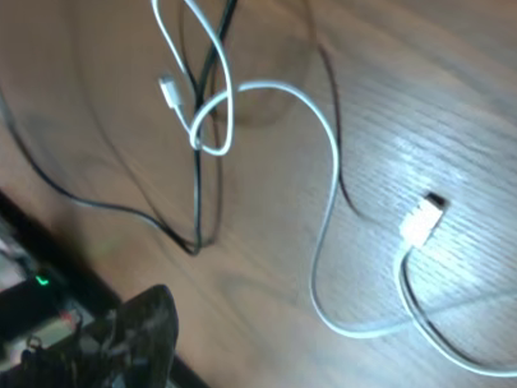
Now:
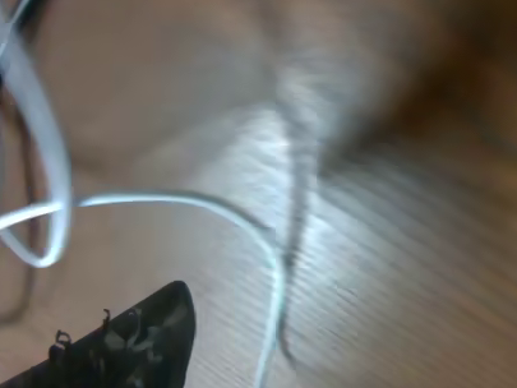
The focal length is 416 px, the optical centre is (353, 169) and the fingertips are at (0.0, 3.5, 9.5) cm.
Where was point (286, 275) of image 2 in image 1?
[338, 143]
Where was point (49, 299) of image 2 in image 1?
[231, 222]
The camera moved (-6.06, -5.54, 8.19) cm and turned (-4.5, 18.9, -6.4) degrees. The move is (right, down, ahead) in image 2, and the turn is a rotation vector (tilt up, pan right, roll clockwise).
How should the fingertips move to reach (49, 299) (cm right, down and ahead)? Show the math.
Match in image 1: (231, 222)
Lens distortion: small
Without the rotation = (231, 222) rotated by (4.5, -18.9, 6.4) degrees = (56, 170)
Parallax in y = 170 − 299 = -129 px
Pixels from centre = 170 − 169 = 1 px
Depth = (focal length × move down − pixels from centre × move ahead) ÷ parallax = (416 × (-5.54) − 1 × 8.19) ÷ (-129) = (-2304.64 − 8.19) ÷ (-129) = -2312.83 ÷ (-129) = 17.9 cm
Right of the camera ≈ -13.3 cm
Down from the camera ≈ 5.7 cm
Offset = (right, down, depth) − fingertips = (-13.3, 5.7, 17.9) − (0.0, 3.5, 9.5) = (-13.3, 2.2, 8.4) cm
Between the fingers? no
